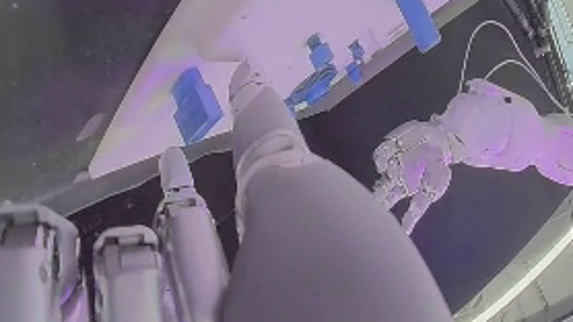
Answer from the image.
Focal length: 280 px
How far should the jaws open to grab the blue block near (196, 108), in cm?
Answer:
Roughly 2.1 cm.
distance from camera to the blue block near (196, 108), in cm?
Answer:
Roughly 12.6 cm.
